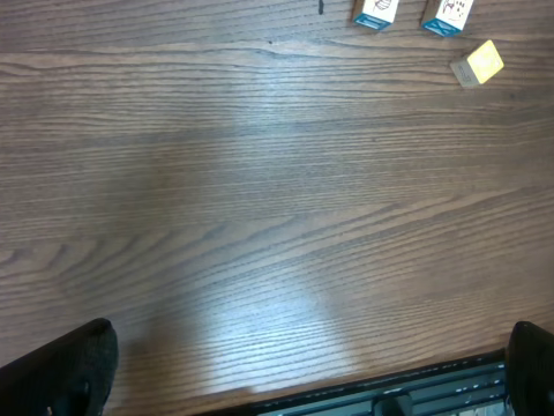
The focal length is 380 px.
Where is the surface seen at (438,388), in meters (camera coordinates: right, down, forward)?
(0.192, 0.216, 0.430)

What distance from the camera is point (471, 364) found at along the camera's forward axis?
17.17 inches

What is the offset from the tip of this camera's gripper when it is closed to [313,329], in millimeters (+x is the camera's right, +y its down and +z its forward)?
(33, 99, 312)

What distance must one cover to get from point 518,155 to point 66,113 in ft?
1.48

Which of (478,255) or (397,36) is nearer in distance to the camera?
(397,36)

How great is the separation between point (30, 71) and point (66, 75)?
0.03 metres

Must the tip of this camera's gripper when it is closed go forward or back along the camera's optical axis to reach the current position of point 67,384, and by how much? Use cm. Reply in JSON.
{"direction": "back", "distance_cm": 2.0}

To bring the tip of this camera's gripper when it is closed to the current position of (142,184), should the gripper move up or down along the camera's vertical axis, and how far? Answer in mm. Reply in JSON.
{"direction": "up", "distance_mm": 55}

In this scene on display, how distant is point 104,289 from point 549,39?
1.701 feet

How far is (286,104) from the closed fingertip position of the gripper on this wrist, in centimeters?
28.9

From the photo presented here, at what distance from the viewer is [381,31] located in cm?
34.9

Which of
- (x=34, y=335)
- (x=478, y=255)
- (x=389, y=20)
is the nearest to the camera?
(x=389, y=20)

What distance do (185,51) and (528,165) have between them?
379mm

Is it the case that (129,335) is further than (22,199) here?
Yes

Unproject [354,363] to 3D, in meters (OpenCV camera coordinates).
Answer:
(0.090, 0.178, 0.423)

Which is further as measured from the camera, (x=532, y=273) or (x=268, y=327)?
(x=532, y=273)

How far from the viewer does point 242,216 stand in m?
0.37

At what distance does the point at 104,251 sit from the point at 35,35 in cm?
18.8

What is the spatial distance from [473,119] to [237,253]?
28.3 centimetres

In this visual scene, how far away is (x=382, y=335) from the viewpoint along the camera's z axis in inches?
16.54

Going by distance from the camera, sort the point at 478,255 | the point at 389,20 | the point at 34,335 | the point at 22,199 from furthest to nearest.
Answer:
the point at 478,255 > the point at 34,335 > the point at 22,199 > the point at 389,20

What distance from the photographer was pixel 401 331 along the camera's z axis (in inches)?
16.63

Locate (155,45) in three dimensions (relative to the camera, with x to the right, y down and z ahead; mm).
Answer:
(-103, -139, 328)

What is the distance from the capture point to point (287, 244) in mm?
382

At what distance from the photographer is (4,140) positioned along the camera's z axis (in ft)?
1.08

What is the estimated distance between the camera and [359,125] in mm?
365

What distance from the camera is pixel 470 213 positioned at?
403mm
